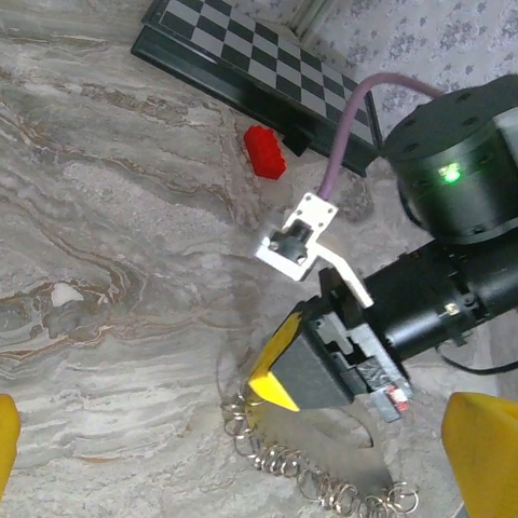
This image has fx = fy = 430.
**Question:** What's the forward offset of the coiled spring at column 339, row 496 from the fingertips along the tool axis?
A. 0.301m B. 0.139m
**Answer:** B. 0.139m

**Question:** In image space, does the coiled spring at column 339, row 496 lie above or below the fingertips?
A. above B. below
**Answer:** B. below

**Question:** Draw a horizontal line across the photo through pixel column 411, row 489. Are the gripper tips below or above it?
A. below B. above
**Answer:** B. above

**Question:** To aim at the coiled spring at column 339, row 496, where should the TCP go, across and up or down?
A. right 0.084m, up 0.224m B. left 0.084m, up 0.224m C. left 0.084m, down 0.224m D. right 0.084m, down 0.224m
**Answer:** D. right 0.084m, down 0.224m

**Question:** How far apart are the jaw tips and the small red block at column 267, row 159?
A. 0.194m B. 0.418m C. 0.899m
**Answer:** B. 0.418m

